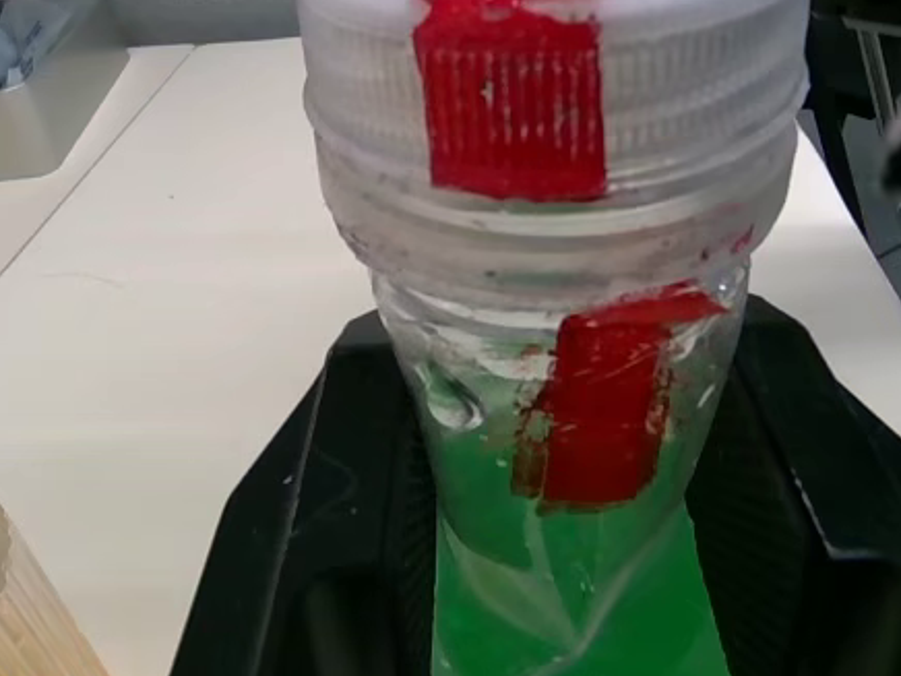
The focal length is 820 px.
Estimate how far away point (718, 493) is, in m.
0.070
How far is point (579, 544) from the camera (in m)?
0.071
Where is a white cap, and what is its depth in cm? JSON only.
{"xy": [699, 7], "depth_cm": 5.1}
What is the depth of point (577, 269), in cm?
5.5
